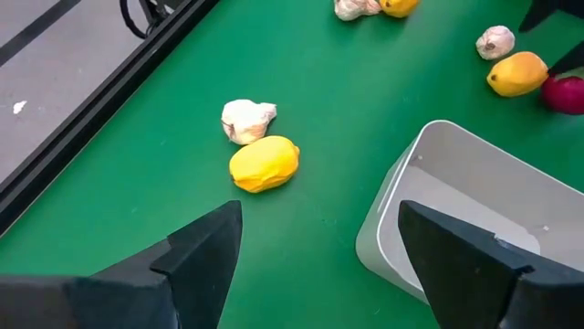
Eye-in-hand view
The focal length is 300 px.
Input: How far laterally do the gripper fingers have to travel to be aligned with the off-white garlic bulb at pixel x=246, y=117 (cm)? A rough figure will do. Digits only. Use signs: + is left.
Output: +6
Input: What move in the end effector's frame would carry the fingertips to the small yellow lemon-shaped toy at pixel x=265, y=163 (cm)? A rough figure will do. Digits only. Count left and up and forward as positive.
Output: (+4, -3, +15)
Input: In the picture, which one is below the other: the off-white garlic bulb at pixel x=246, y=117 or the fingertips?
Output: the fingertips
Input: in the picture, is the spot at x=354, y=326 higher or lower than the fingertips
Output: lower
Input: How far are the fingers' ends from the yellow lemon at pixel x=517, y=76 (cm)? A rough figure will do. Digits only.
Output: 38
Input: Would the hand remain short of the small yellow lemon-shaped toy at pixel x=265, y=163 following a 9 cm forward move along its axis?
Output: yes
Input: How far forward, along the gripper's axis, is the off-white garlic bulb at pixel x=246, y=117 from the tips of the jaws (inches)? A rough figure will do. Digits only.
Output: 7
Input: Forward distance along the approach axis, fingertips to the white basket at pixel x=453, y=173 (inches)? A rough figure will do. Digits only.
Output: 7
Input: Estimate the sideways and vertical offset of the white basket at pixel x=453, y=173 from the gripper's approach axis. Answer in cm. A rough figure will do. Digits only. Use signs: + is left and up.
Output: (-15, -5)
